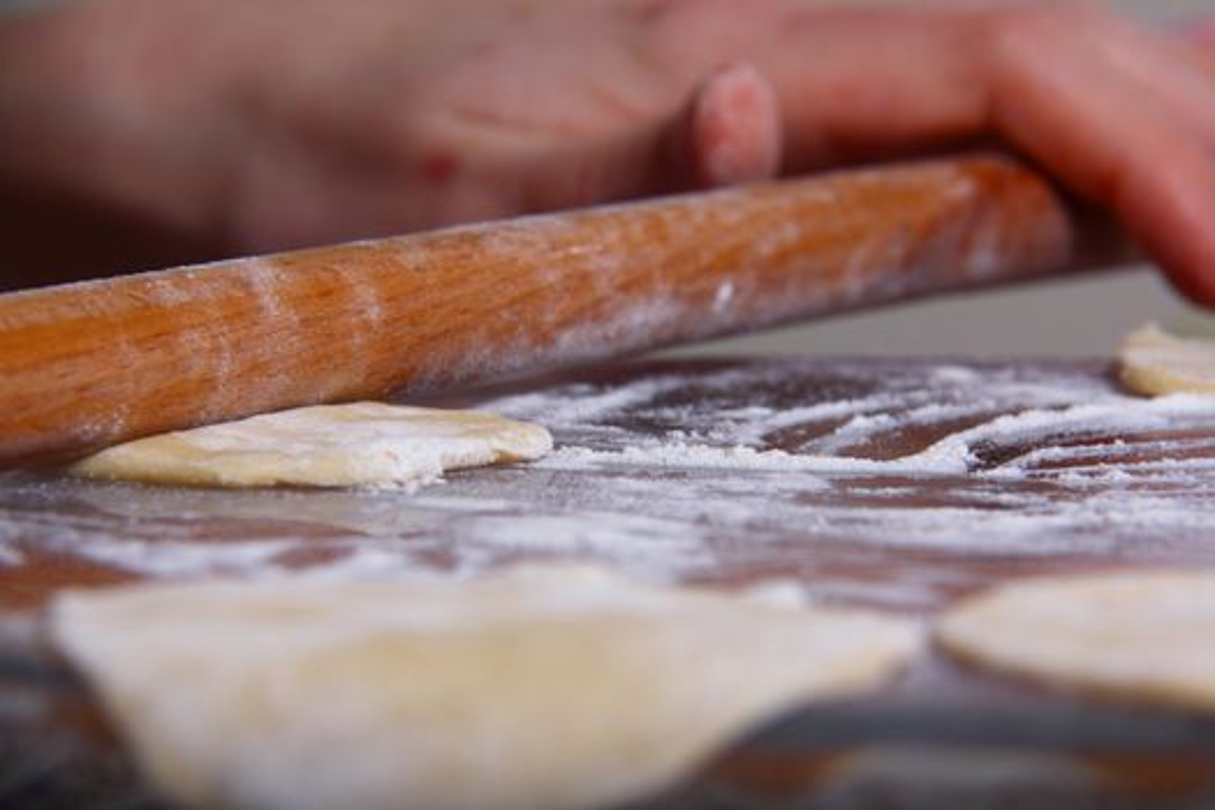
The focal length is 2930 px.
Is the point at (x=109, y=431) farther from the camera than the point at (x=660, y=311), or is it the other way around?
The point at (x=660, y=311)
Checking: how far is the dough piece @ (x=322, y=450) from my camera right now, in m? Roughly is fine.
0.49 m
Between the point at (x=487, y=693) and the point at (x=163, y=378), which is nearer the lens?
The point at (x=487, y=693)
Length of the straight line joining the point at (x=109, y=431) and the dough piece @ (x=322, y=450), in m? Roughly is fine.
0.04 m
